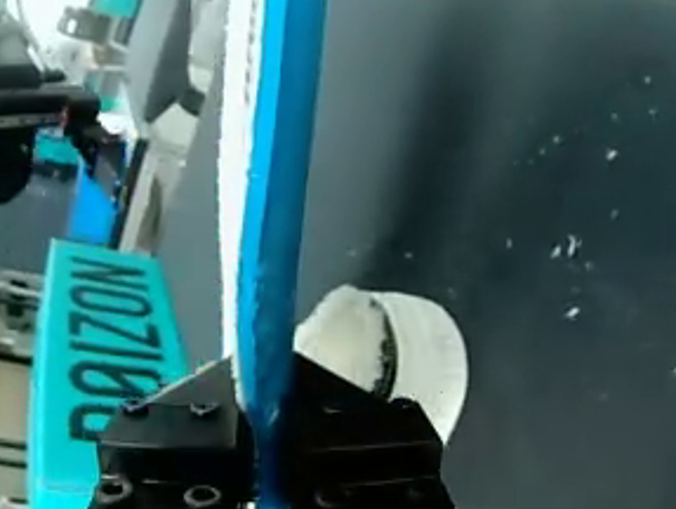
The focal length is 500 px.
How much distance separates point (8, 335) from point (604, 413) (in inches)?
166.59

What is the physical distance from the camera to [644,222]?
15.3 centimetres

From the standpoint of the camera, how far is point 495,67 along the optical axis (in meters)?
0.221

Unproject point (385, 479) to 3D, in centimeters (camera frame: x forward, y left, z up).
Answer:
(8.1, -0.9, -4.0)

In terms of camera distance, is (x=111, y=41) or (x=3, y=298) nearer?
(x=3, y=298)

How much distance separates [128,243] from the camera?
1349mm

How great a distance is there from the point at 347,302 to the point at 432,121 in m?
0.110

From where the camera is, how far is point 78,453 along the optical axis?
340 millimetres

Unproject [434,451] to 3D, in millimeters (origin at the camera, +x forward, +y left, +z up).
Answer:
(81, -17, -34)

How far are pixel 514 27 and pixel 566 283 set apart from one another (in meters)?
0.123

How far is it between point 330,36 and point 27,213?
1611 mm

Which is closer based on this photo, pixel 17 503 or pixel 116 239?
pixel 116 239

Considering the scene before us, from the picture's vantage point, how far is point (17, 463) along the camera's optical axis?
194.6 centimetres

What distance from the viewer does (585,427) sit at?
15.9 cm

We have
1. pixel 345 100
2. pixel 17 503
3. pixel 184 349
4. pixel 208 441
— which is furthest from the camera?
pixel 17 503

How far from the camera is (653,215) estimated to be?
14.9 cm

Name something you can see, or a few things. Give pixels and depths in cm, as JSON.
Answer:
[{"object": "insole", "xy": [267, 53], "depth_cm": 5.9}]

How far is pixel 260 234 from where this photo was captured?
7.0 cm
